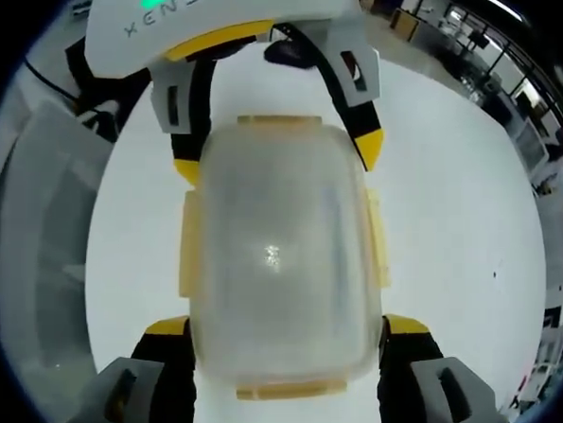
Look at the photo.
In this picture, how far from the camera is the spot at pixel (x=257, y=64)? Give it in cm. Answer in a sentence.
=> The z-distance from the camera to the spot at pixel (x=257, y=64) is 28.2 centimeters.
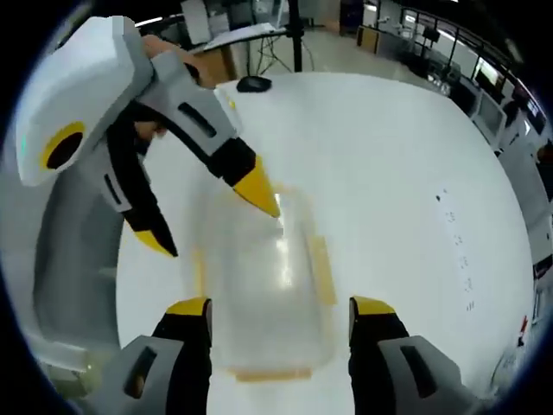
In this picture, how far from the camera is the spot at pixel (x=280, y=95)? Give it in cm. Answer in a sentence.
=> The z-distance from the camera to the spot at pixel (x=280, y=95) is 38.8 centimeters.
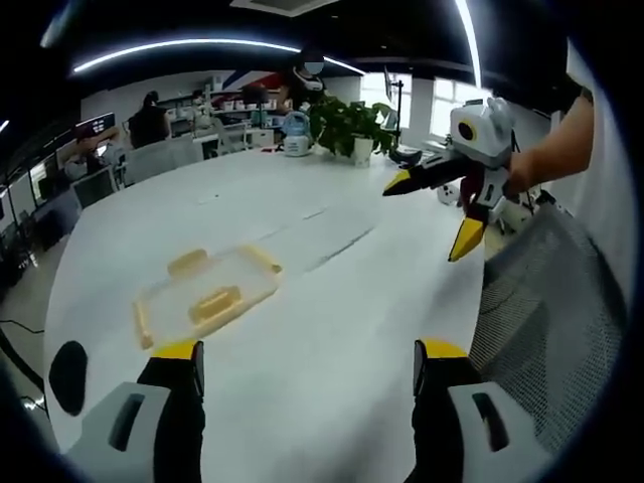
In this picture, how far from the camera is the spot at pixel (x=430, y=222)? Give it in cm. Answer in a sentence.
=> The z-distance from the camera to the spot at pixel (x=430, y=222) is 41.9 centimeters.
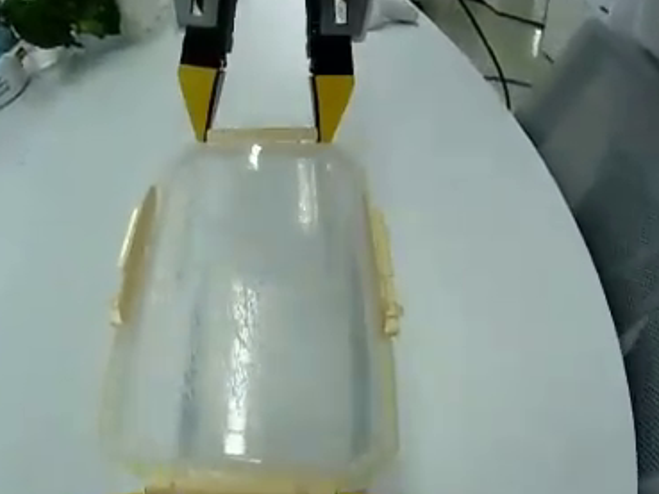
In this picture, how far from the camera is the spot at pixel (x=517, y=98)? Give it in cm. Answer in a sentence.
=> The z-distance from the camera to the spot at pixel (x=517, y=98) is 39.2 centimeters.
